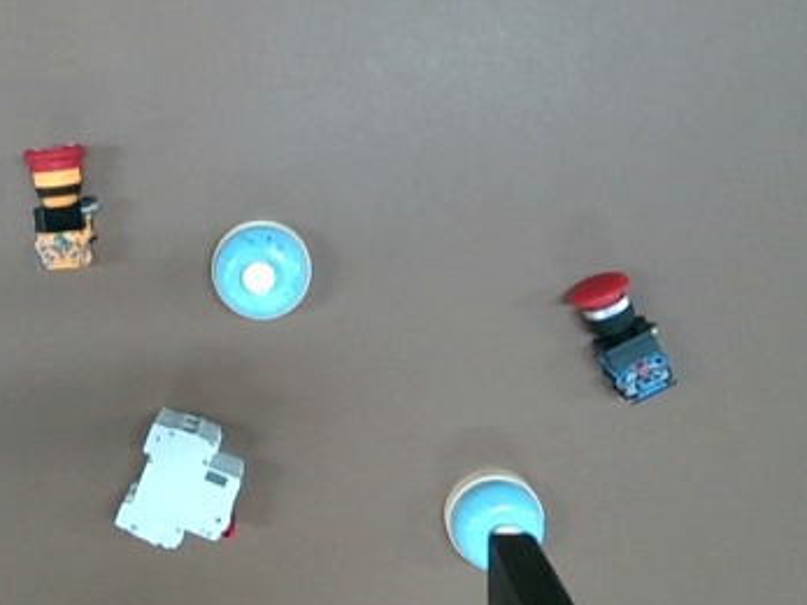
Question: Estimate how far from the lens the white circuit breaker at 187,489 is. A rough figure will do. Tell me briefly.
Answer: Close to 57cm.

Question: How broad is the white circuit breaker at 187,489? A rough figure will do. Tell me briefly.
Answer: 6cm

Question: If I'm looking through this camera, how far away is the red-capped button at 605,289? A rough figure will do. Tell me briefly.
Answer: About 56cm.

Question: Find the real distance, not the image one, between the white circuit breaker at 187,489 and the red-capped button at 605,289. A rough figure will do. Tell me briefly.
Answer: About 29cm apart.

